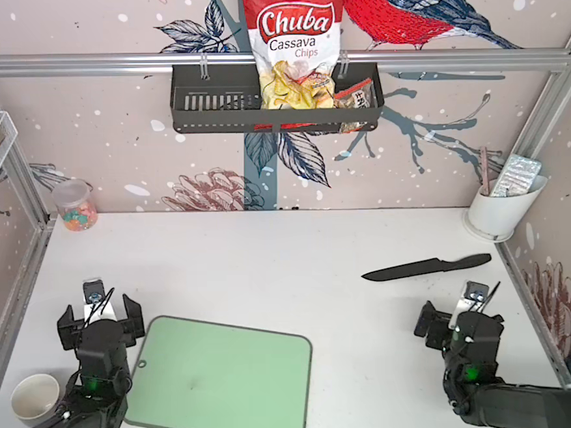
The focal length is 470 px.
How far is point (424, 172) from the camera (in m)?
1.211
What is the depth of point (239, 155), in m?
1.169
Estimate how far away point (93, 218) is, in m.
1.215
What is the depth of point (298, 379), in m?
0.937
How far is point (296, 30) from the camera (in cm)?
81.4
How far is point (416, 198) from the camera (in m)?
1.251
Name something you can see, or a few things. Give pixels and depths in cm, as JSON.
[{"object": "clear candy jar", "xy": [77, 209], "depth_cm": 118.3}, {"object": "small dark snack packet", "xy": [360, 96], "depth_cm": 86.9}]
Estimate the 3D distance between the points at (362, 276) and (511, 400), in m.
0.512
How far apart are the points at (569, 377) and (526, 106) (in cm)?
59.9
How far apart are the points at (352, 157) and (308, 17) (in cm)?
43.5
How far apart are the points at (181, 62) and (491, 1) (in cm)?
59.8
